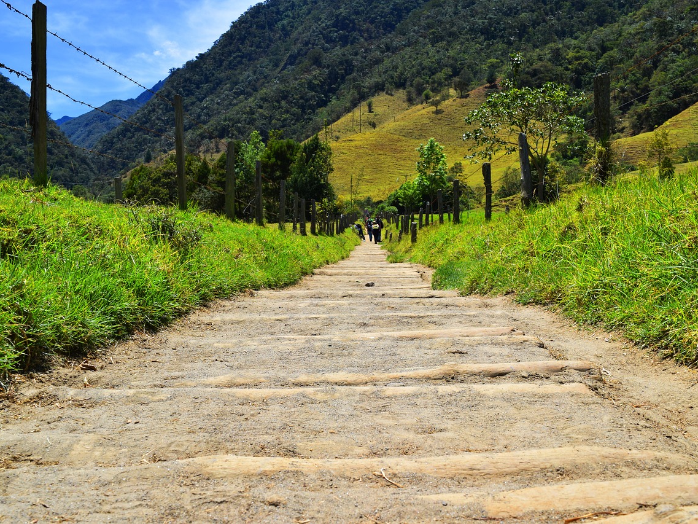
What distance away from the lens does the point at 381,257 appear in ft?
65.7

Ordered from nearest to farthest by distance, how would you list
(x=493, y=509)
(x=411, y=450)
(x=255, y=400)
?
(x=493, y=509), (x=411, y=450), (x=255, y=400)

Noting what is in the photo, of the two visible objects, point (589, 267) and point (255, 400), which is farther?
point (589, 267)

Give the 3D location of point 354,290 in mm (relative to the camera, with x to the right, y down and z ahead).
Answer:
(71, 358, 6523)

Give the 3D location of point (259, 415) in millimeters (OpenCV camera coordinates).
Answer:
(-361, 619, 2126)

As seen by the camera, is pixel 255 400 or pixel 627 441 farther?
pixel 255 400

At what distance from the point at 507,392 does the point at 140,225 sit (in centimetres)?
432

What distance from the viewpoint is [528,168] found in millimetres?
8630

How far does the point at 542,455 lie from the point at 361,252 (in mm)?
23394

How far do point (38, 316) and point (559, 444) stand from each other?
2626 mm

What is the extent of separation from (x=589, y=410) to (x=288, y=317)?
8.72 ft

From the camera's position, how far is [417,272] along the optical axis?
10033mm

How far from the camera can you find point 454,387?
7.84 ft

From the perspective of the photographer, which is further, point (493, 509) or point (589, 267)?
point (589, 267)

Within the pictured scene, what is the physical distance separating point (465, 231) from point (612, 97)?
4377cm

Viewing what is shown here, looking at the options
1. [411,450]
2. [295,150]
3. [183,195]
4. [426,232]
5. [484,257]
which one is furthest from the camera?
[295,150]

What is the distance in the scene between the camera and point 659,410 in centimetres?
219

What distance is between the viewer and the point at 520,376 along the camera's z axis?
255cm

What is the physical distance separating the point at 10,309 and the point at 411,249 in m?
14.4

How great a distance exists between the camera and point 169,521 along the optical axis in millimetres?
1359

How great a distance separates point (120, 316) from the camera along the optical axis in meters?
3.61

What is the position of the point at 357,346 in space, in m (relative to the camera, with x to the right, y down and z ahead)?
(0.06, 0.53, 3.33)

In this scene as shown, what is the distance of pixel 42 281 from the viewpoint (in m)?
3.11
